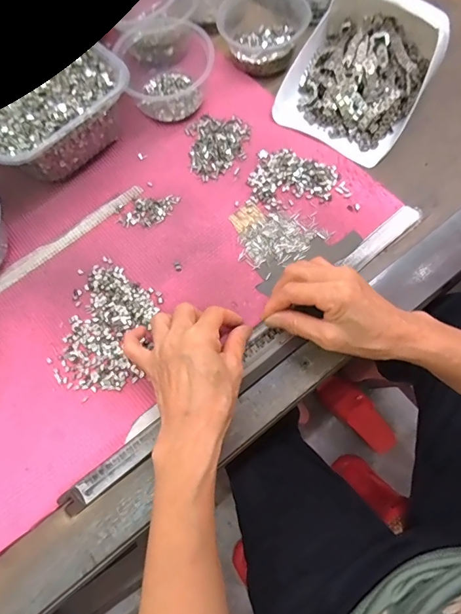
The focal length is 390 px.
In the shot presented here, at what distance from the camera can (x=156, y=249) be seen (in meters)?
0.43

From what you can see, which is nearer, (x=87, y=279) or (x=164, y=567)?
(x=164, y=567)

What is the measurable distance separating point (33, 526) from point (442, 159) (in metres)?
0.57

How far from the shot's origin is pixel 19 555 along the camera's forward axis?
33.5 cm

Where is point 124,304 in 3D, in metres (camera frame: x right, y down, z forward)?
(-0.109, -0.003, 0.404)

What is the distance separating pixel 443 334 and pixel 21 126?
45.9 centimetres

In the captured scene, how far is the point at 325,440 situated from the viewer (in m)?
1.00

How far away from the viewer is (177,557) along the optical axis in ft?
0.89

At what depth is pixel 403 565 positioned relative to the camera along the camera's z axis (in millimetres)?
385

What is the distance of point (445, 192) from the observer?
445 millimetres

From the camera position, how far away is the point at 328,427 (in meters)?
1.01

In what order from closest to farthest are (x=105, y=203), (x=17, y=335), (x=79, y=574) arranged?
(x=79, y=574) → (x=17, y=335) → (x=105, y=203)

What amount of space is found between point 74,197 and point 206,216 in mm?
162

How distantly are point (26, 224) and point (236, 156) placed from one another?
0.839 feet

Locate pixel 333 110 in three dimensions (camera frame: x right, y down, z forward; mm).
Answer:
(123, -234, 467)

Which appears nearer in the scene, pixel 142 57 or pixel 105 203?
pixel 105 203

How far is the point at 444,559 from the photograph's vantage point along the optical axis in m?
0.38

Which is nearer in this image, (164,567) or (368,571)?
(164,567)

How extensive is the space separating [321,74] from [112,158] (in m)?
0.27

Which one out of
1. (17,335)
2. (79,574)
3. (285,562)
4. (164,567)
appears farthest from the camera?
(285,562)

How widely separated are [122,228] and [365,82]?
323mm

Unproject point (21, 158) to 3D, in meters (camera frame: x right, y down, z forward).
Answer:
(-0.213, -0.151, 0.400)

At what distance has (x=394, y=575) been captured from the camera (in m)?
0.38
